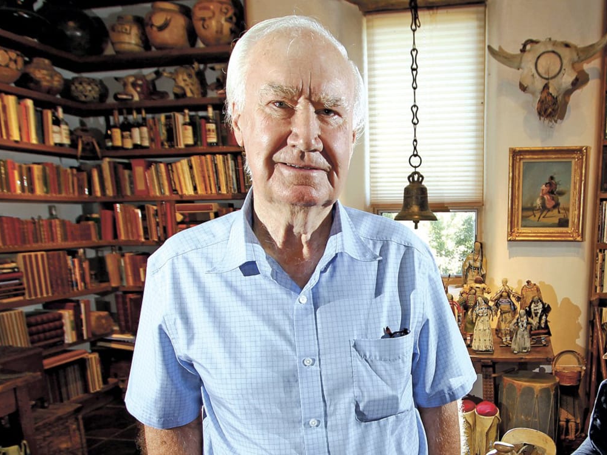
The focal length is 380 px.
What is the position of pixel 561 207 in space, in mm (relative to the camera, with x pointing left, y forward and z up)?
(-1812, 2716, 143)

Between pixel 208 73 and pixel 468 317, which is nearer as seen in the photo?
pixel 468 317

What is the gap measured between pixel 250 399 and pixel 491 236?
2.70m

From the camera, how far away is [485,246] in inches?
120

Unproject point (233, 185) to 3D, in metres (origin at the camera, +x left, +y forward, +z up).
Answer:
(0.54, 2.98, 0.32)

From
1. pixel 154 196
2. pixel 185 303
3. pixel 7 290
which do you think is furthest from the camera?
pixel 154 196

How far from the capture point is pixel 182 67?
9.73 ft

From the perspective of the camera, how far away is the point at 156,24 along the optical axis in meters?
2.85

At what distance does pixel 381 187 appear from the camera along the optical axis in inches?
128

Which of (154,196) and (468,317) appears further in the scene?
(154,196)

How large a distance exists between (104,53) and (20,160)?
1118 millimetres

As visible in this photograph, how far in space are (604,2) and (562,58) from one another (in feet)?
1.56

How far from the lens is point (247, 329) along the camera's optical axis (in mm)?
793

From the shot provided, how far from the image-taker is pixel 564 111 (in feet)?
8.63

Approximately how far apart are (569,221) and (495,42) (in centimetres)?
138

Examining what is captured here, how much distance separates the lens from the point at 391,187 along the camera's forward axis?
324 cm

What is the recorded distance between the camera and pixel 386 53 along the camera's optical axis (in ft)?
10.2

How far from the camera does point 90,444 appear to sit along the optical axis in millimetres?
2612

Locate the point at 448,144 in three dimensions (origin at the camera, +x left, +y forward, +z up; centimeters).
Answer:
(-116, 308, 66)

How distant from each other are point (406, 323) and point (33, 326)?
2872 mm

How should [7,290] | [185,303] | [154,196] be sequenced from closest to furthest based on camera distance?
[185,303]
[7,290]
[154,196]

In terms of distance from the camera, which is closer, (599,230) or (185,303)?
(185,303)

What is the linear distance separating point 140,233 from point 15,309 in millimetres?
991
